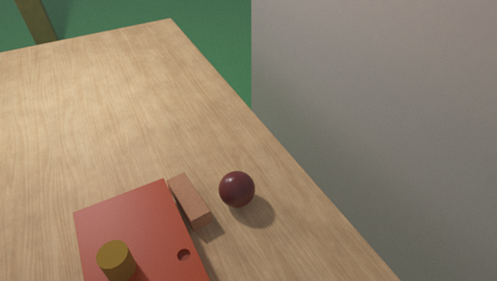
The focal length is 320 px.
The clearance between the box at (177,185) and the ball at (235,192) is 3 centimetres.
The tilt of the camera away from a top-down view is 47 deg.
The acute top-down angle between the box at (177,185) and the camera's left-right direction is 57 deg.
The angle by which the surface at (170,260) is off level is 0 deg.
